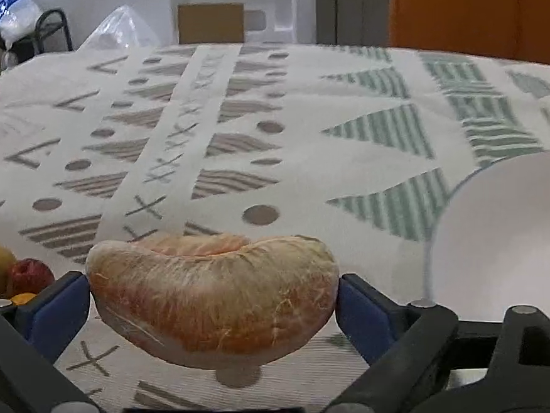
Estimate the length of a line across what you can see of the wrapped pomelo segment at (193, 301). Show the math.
True size ~ 6.4 cm
Edge pixels: (94, 299), (334, 304)
Size in the image = sqrt((334 - 94)**2 + (304 - 299)**2) = 240 px
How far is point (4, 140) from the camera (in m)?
0.355
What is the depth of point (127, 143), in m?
0.323
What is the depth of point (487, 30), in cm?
58.6
